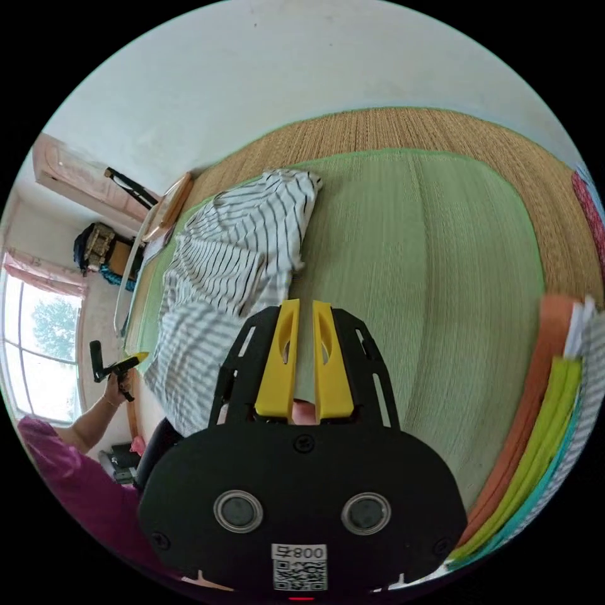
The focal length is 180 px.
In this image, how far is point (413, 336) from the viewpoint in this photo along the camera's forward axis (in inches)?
7.28

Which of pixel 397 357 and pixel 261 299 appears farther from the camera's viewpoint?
pixel 261 299

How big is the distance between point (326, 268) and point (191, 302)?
0.331 meters

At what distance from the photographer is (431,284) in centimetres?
18.5

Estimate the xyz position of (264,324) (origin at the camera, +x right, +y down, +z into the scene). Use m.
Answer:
(-0.023, 0.009, 0.094)

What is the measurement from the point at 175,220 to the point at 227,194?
0.416 m

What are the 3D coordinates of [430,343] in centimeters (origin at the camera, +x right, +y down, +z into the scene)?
(14.5, 4.1, 17.4)

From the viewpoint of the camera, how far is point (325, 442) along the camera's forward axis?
0.045m

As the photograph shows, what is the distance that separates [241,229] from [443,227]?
0.382 meters

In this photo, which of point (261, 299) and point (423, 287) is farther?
point (261, 299)

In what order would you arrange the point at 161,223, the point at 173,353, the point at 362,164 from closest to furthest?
the point at 362,164, the point at 173,353, the point at 161,223

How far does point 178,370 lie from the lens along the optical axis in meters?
0.356

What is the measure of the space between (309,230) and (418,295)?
198 millimetres

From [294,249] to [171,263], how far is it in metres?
0.502

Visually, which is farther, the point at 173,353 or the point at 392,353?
the point at 173,353

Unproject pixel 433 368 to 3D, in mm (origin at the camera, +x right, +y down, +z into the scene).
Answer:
(148, 70, 166)

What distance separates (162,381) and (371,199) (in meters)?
0.662

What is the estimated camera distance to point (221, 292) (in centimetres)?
32.8

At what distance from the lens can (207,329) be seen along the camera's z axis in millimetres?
324

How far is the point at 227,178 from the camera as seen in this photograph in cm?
47.7

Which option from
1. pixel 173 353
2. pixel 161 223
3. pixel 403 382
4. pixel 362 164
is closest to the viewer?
pixel 403 382

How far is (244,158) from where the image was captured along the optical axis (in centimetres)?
46.3

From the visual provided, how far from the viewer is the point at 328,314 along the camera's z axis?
0.103 meters
